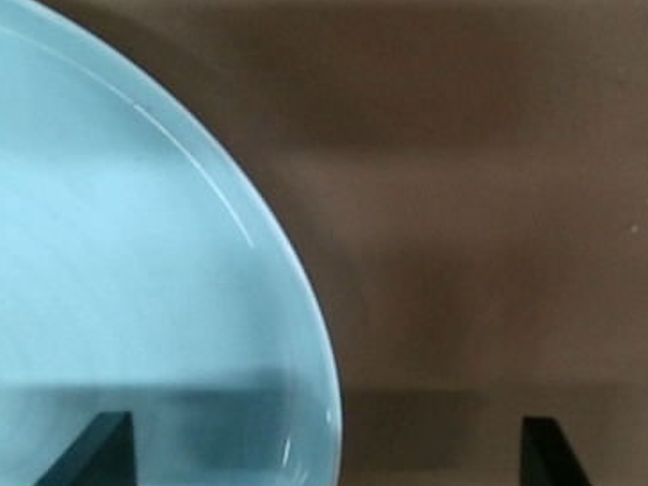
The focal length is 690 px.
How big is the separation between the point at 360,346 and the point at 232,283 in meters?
0.031

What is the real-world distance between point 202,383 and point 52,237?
44 mm

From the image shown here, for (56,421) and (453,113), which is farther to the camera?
(56,421)

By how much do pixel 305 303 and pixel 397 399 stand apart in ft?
0.112

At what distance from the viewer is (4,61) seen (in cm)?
13.2

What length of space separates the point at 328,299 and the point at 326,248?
0.039 feet

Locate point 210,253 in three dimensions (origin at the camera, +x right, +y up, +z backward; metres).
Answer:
(-0.023, -0.002, -0.144)

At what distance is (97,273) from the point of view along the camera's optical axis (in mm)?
148

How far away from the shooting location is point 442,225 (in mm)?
140

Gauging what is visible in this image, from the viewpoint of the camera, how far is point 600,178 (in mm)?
134

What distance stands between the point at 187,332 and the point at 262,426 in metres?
0.028

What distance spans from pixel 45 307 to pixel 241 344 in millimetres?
42

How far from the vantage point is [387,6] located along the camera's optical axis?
12.4 cm

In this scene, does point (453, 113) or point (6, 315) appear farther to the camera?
point (6, 315)

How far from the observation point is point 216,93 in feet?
0.438

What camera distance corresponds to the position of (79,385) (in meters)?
0.159

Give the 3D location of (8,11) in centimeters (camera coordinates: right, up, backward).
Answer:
(-5.7, 4.2, -12.6)

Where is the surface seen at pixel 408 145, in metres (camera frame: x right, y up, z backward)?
(0.017, 0.019, -0.135)

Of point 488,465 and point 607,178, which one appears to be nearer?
point 607,178

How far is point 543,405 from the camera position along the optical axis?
0.511ft

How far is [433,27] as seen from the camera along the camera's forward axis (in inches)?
4.94
